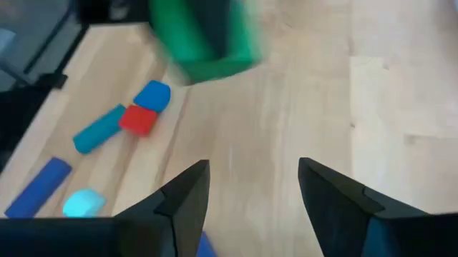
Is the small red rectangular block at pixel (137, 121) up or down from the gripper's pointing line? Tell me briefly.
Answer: You'd move down.
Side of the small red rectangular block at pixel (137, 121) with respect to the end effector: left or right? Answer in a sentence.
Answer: To line up with the small red rectangular block at pixel (137, 121), the gripper must shift left.
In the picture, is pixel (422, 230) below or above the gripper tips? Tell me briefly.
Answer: In the picture, pixel (422, 230) is below the gripper tips.
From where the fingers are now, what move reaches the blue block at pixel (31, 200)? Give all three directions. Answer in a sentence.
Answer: Measured from the fingertips in the gripper frame, the blue block at pixel (31, 200) lies 9.1 in to the left, 4.2 in down and 4.5 in forward.
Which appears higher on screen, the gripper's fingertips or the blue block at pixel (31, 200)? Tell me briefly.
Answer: In the photo, the gripper's fingertips appear higher than the blue block at pixel (31, 200).
